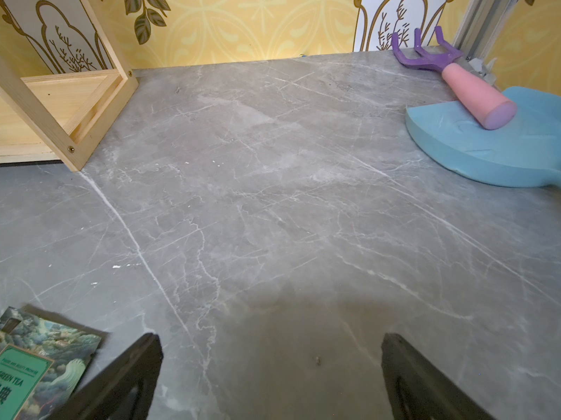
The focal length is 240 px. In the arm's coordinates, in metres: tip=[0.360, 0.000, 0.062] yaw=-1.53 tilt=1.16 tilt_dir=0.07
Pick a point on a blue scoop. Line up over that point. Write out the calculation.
Blue scoop: at (523, 145)
Spot straight below the gripper: (275, 370)
Offset right in the image: about 0.220 m
Offset up in the image: about 0.151 m
Image right, in the arm's axes = (cos(yaw), sin(yaw)) = (cos(-1.53), sin(-1.53)) = (0.041, -0.999)
Image up, in the arm's axes = (-sin(yaw), cos(yaw)) = (0.999, 0.041)
Move = offset right * image right + offset up * image up = 0.220 * (0.041, -0.999) + 0.151 * (0.999, 0.041) = (0.160, -0.214) m
New position = tip + move = (0.360, 0.000) + (0.160, -0.214) = (0.520, -0.214) m
Distance to move = sqrt(0.160^2 + (-0.214)^2) = 0.267 m
Lined up before the move (within 0.02 m)? 0.267 >= 0.02, so no
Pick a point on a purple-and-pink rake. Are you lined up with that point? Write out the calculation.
Purple-and-pink rake: at (469, 87)
Spot straight below the gripper: (275, 370)
Offset right in the image: about 0.217 m
Offset up in the image: about 0.239 m
Image right, in the arm's axes = (cos(yaw), sin(yaw)) = (cos(-1.53), sin(-1.53)) = (0.041, -0.999)
Image up, in the arm's axes = (-sin(yaw), cos(yaw)) = (0.999, 0.041)
Move = offset right * image right + offset up * image up = 0.217 * (0.041, -0.999) + 0.239 * (0.999, 0.041) = (0.248, -0.207) m
New position = tip + move = (0.360, 0.000) + (0.248, -0.207) = (0.608, -0.207) m
Distance to move = sqrt(0.248^2 + (-0.207)^2) = 0.323 m
Lined up (within 0.02 m)? 0.323 >= 0.02, so no
